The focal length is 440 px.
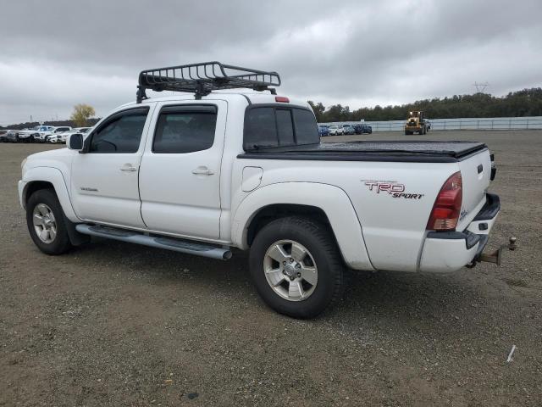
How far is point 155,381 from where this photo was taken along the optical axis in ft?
9.78

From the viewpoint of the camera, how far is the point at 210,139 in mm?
4148

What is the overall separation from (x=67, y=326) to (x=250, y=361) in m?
1.66

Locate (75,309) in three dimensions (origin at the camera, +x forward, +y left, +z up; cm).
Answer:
(408, 180, -97)

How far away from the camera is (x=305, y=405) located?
272 cm

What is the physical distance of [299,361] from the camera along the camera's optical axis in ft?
10.5

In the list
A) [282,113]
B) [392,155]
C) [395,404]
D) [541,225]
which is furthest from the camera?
[541,225]

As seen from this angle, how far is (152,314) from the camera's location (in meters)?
3.96

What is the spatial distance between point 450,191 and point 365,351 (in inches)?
52.6

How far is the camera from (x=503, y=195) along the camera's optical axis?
9.23 m

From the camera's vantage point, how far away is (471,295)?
428 centimetres

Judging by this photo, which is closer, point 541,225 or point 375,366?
point 375,366

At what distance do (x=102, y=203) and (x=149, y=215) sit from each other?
770 mm

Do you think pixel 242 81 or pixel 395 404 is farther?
pixel 242 81

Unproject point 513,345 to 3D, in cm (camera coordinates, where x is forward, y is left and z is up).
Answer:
(336, -184, -108)

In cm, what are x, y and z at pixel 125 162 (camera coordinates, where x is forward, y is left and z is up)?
(468, 154, 44)

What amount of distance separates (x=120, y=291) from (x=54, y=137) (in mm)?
40317

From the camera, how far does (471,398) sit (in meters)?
2.76

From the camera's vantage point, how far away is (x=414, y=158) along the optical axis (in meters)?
3.12

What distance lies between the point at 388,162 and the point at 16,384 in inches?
117

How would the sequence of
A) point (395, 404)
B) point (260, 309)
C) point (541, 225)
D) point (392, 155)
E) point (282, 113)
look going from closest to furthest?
point (395, 404) < point (392, 155) < point (260, 309) < point (282, 113) < point (541, 225)

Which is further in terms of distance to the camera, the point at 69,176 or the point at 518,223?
the point at 518,223

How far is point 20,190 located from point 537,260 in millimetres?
6444
